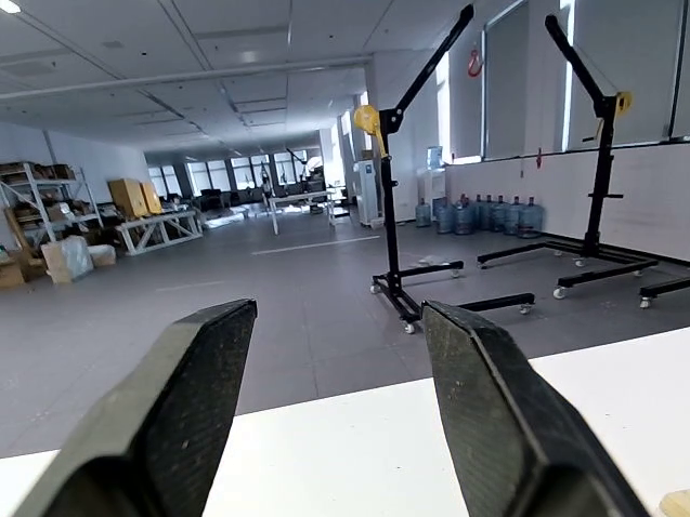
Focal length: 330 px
- estimated depth of the surface at (374, 127): 80 in
- true distance the surface at (189, 486) to the surface at (312, 499): 13 in
- depth to the surface at (653, 485): 11 in
- depth of the surface at (649, 346): 19 in
- depth at the surface at (312, 499): 12 in
- real distance the surface at (649, 346) to the surface at (653, 485): 11 in
